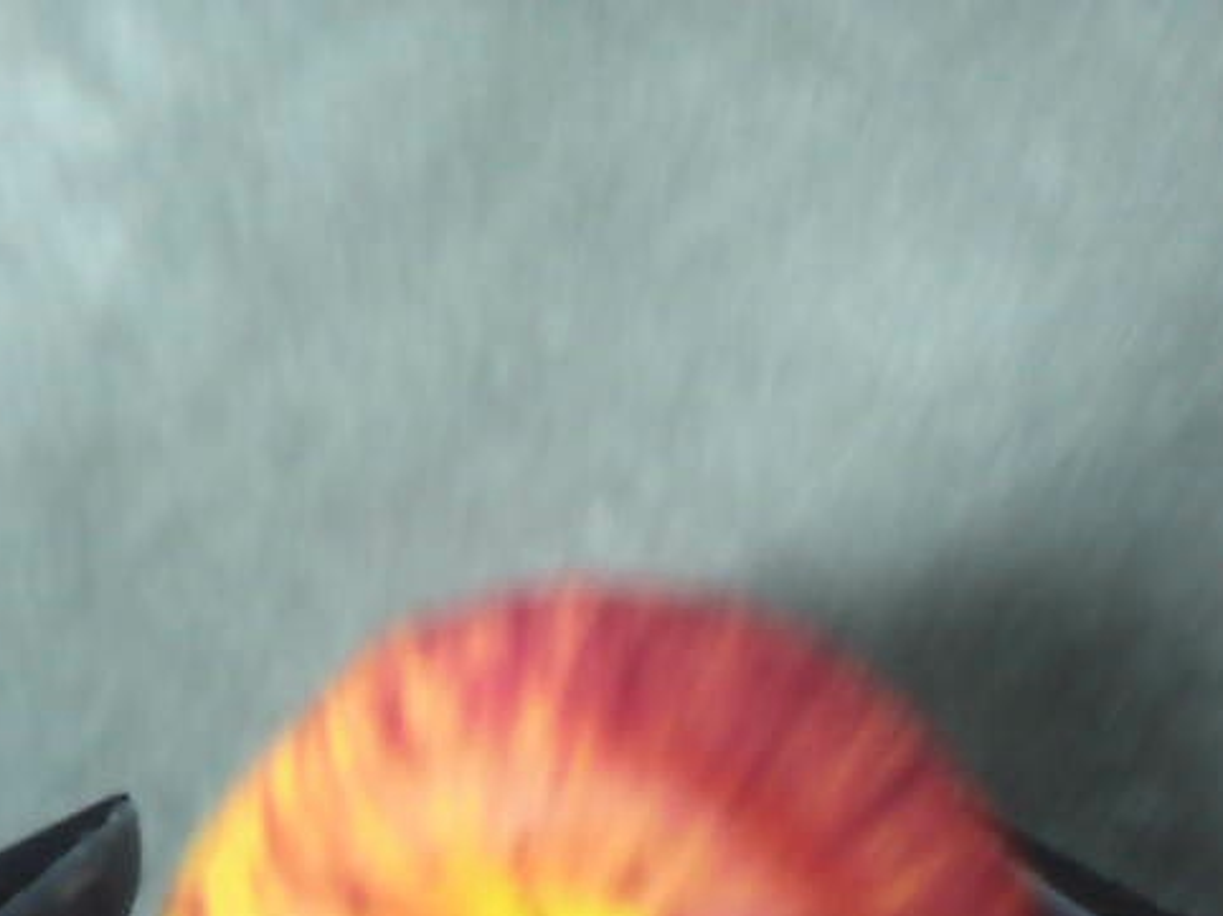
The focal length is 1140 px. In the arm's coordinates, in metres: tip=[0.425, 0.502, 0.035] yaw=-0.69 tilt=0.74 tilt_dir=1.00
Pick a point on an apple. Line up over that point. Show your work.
Apple: at (605, 866)
Spot straight below the gripper: (547, 826)
Error right in the image ≈ 0.009 m
Error up in the image ≈ -0.012 m
Image right, in the arm's axes = (cos(yaw), sin(yaw)) = (cos(-0.69), sin(-0.69)) = (0.771, -0.637)
Image up, in the arm's axes = (-sin(yaw), cos(yaw)) = (0.637, 0.771)
Move = error right × image right + error up × image up = 0.009 × (0.771, -0.637) + (-0.012) × (0.637, 0.771) = (-0.001, -0.015) m
New position = tip + move = (0.425, 0.502) + (-0.001, -0.015) = (0.424, 0.487) m
Length of the move = √((-0.001)² + (-0.015)²) = 0.015 m
Lined up already (within 0.02 m)? 0.015 < 0.02, so yes
